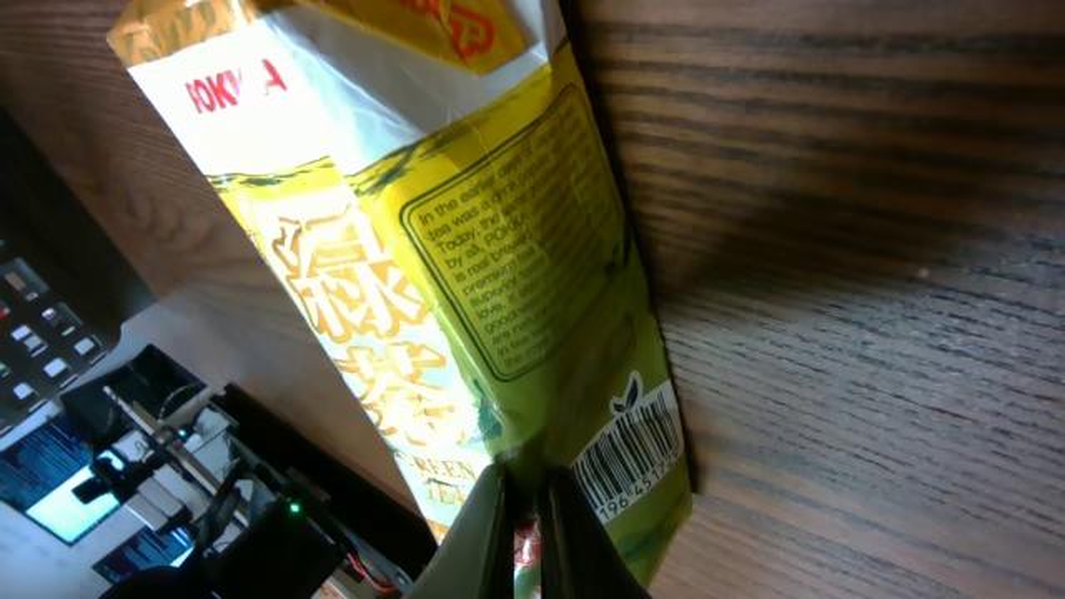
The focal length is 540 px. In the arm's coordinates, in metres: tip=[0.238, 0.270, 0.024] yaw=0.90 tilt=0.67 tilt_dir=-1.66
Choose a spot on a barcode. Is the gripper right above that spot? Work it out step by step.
Barcode: at (641, 450)
Where the gripper would land: (526, 495)
Offset right in the image ≈ 0.012 m
Offset up in the image ≈ -0.007 m (measured in the arm's xy plane; from this camera angle, the point appears above the landing spot)
Image right, in the arm's axes = (cos(yaw), sin(yaw)) = (cos(0.90), sin(0.90)) = (0.622, 0.783)
Image up, in the arm's axes = (-sin(yaw), cos(yaw)) = (-0.783, 0.622)
Move = offset right * image right + offset up * image up = 0.012 * (0.622, 0.783) + (-0.007) * (-0.783, 0.622) = (0.013, 0.005) m
New position = tip + move = (0.238, 0.270) + (0.013, 0.005) = (0.251, 0.275) m
Length of the move = sqrt(0.013^2 + 0.005^2) = 0.014 m
Lined up (within 0.02 m)? 0.014 < 0.02, so yes
